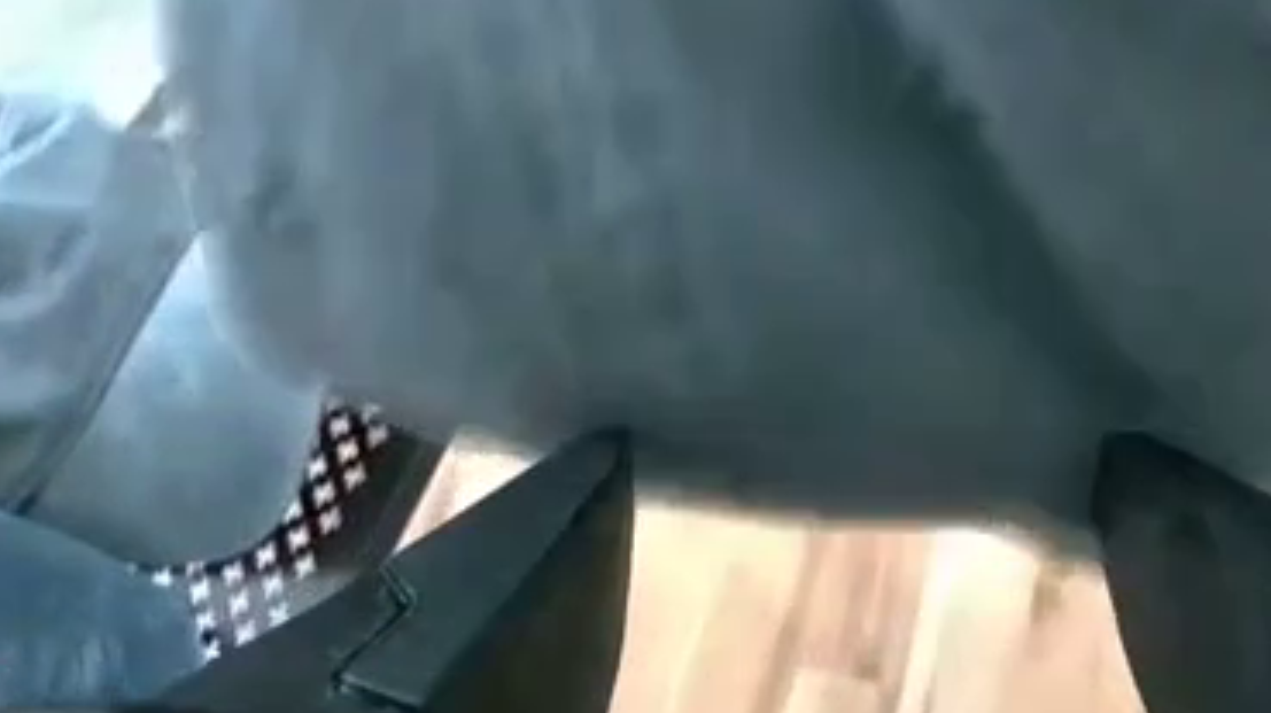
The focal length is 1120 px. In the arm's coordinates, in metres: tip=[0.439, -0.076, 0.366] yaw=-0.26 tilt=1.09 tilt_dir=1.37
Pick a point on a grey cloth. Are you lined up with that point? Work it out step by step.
Grey cloth: at (1038, 91)
Going straight down, the gripper lands at: (868, 503)
Offset right in the image ≈ 0.017 m
Offset up in the image ≈ 0.015 m
Image right, in the arm's axes = (cos(yaw), sin(yaw)) = (cos(-0.26), sin(-0.26)) = (0.966, -0.257)
Image up, in the arm's axes = (-sin(yaw), cos(yaw)) = (0.257, 0.966)
Move = offset right * image right + offset up * image up = 0.017 * (0.966, -0.257) + 0.015 * (0.257, 0.966) = (0.020, 0.010) m
New position = tip + move = (0.439, -0.076) + (0.020, 0.010) = (0.459, -0.066) m
Distance to move = sqrt(0.020^2 + 0.010^2) = 0.022 m
Lined up (within 0.02 m)? 0.022 >= 0.02, so no
